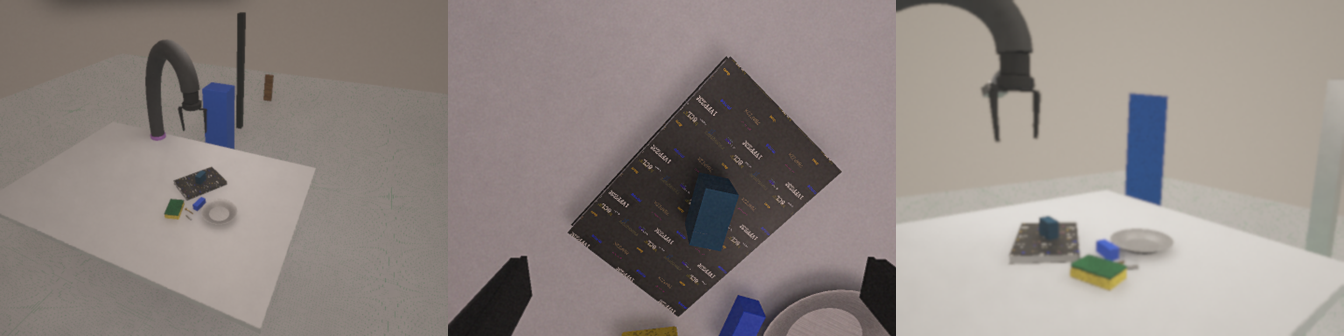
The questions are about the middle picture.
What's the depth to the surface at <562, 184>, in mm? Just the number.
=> 341
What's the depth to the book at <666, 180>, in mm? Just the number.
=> 327
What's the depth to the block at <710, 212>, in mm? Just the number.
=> 294
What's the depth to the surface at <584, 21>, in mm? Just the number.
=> 303
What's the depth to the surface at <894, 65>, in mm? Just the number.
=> 328
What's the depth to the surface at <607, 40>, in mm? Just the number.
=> 308
